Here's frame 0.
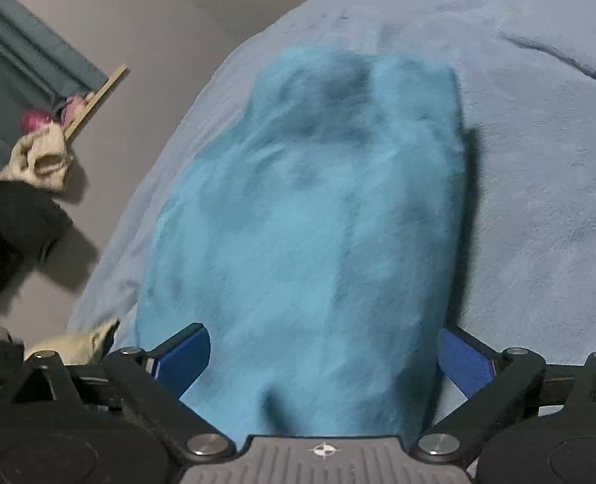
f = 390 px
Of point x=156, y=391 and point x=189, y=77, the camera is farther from point x=189, y=77.
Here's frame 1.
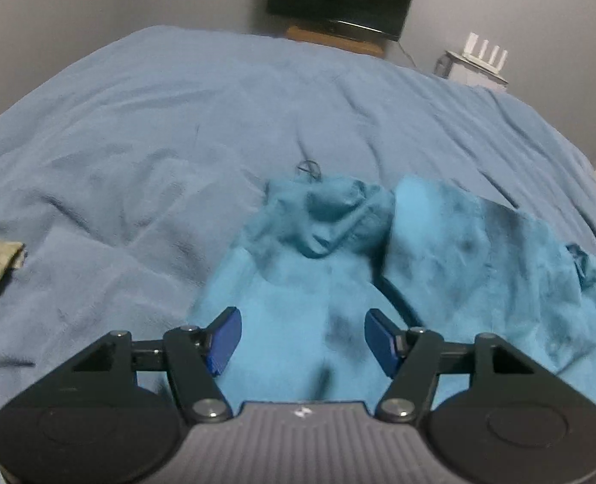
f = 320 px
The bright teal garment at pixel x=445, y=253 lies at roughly 0.31 m from the camera.
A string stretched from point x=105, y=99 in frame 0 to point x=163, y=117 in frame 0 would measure 0.37 m.
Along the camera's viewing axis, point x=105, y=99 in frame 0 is 1.89 m out.
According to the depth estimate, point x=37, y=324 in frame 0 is 1.56 m from the camera.
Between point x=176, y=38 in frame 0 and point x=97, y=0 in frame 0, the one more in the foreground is point x=97, y=0 in frame 0.
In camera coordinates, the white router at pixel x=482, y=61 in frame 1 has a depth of 1.61 m.
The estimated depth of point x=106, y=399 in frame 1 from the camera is 0.06 m.
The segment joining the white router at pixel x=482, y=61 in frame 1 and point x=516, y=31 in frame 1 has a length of 0.41 m.
